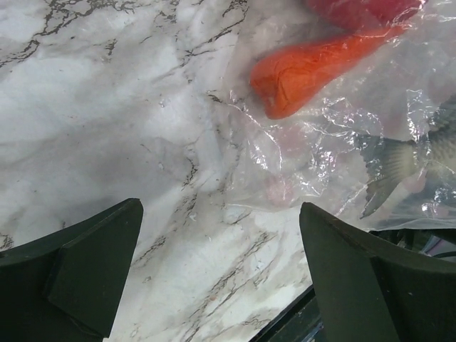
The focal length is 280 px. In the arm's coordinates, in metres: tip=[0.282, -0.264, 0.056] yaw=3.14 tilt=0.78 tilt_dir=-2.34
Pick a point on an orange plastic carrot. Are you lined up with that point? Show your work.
Orange plastic carrot: at (288, 78)
Where the gripper would land if it went straight down: (184, 186)
Offset right in the picture ≈ 0.056 m
Offset up in the picture ≈ 0.066 m
Picture right, in the arm's axes = (cos(yaw), sin(yaw)) = (cos(3.14), sin(3.14)) = (-1.000, 0.002)
Picture up, in the arm's axes = (-sin(yaw), cos(yaw)) = (-0.002, -1.000)
Move = offset right × picture right + offset up × picture up = 0.056 × (-1.000, 0.002) + 0.066 × (-0.002, -1.000) = (-0.056, -0.066) m
Target = tip + move = (0.282, -0.264) + (-0.056, -0.066) = (0.226, -0.330) m
Length of the move = √((-0.056)² + (-0.066)²) = 0.087 m
Lined up (within 0.02 m)? 0.087 ≥ 0.02, so no
